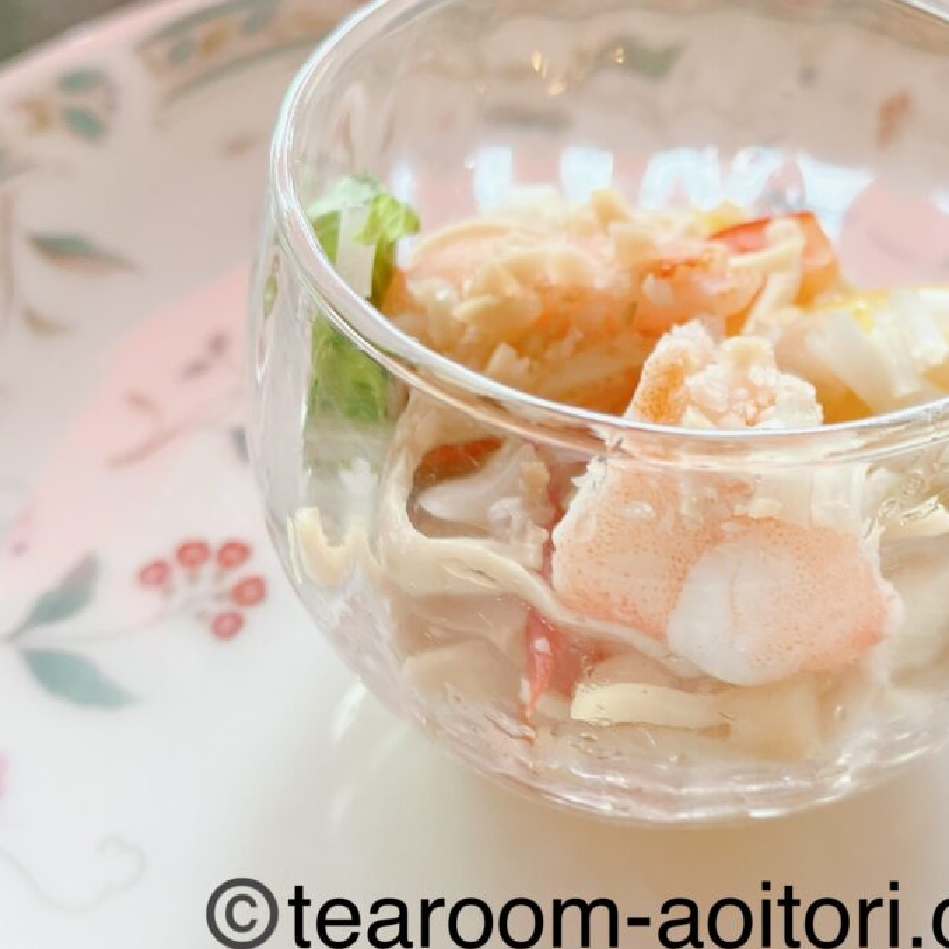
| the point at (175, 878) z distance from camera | 0.201 m. |
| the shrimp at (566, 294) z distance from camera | 0.209 m. |
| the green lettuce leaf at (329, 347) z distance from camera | 0.191 m. |
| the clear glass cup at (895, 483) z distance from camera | 0.185 m. |
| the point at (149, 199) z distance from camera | 0.264 m. |
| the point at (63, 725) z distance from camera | 0.211 m. |
